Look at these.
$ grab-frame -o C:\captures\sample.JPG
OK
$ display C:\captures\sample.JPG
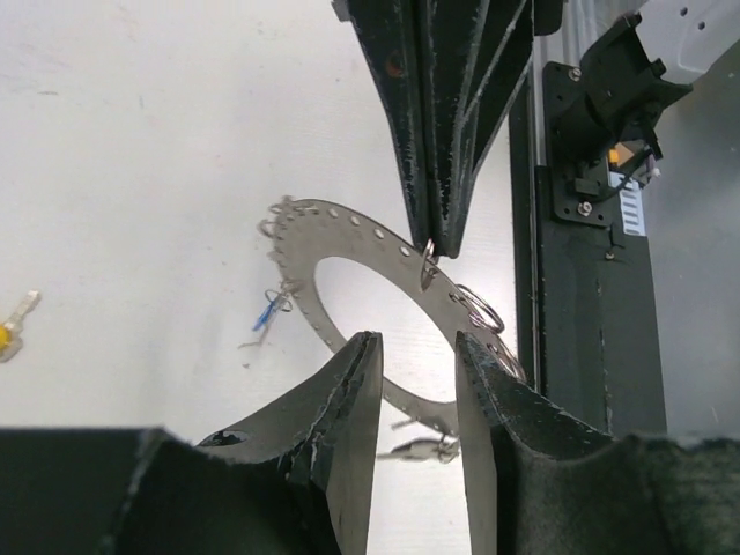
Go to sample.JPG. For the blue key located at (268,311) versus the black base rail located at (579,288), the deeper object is the black base rail.
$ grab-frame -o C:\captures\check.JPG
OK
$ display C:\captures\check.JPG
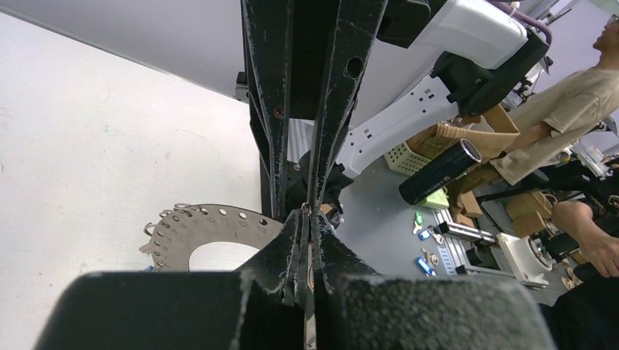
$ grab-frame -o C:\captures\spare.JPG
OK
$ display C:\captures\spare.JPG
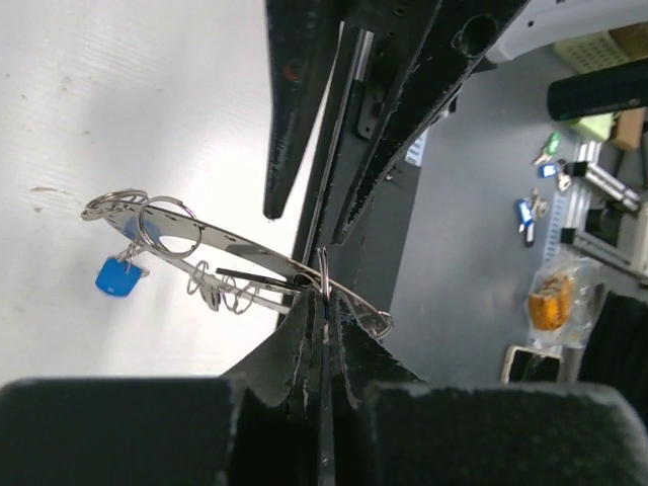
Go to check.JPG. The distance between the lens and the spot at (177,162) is 52.3cm.
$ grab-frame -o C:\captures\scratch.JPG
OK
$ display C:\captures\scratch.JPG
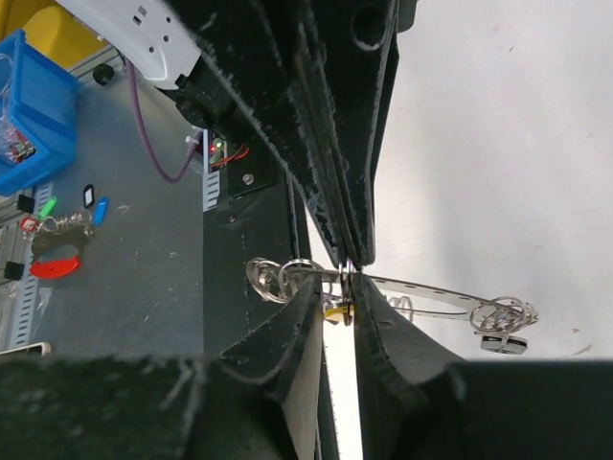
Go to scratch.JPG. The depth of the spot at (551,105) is 39.7cm.
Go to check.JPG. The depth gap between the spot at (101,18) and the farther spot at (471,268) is 26.2cm.
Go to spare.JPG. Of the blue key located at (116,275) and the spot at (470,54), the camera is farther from the blue key located at (116,275).
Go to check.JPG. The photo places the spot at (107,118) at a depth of 49.6cm.
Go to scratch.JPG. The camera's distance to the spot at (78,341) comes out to 61.3cm.
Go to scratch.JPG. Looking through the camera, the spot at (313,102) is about 10.2cm away.
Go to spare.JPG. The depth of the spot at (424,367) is 60.4cm.
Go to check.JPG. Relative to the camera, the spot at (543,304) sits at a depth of 98.8cm.
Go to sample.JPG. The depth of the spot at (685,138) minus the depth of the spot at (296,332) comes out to 15.6cm.
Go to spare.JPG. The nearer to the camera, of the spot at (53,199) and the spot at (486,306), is the spot at (53,199).
